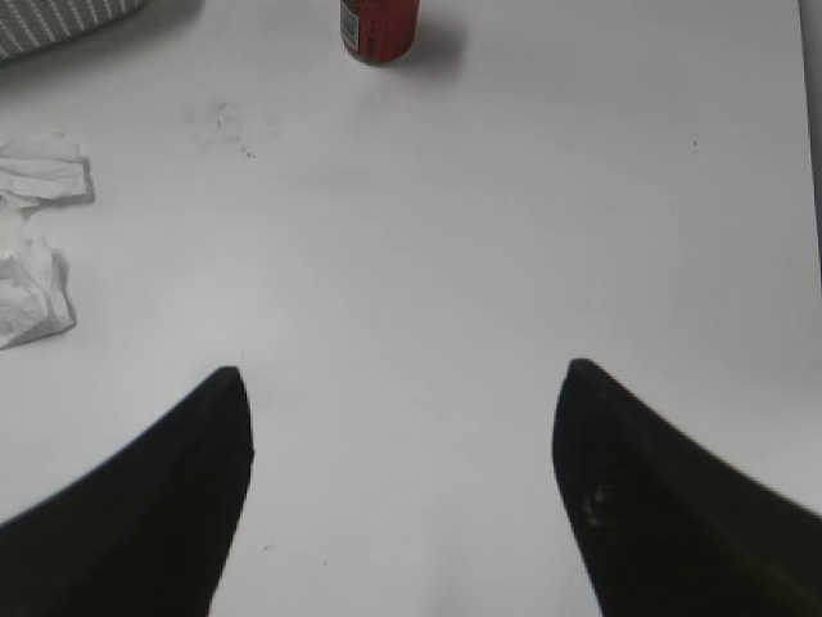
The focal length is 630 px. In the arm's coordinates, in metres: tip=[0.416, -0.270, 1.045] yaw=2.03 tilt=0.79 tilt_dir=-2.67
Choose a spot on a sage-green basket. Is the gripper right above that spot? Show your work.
Sage-green basket: at (32, 25)
Spot straight below the gripper: (404, 487)
Offset right in the image: about -0.239 m
Offset up in the image: about 0.287 m
Image right, in the arm's axes = (cos(yaw), sin(yaw)) = (cos(2.03), sin(2.03)) = (-0.443, 0.896)
Image up, in the arm's axes = (-sin(yaw), cos(yaw)) = (-0.896, -0.443)
Move = offset right * image right + offset up * image up = -0.239 * (-0.443, 0.896) + 0.287 * (-0.896, -0.443) = (-0.151, -0.341) m
Target = tip + move = (0.416, -0.270) + (-0.151, -0.341) = (0.265, -0.611) m
Length of the move = sqrt((-0.151)^2 + (-0.341)^2) = 0.373 m
Lined up (within 0.02 m)? 0.373 >= 0.02, so no
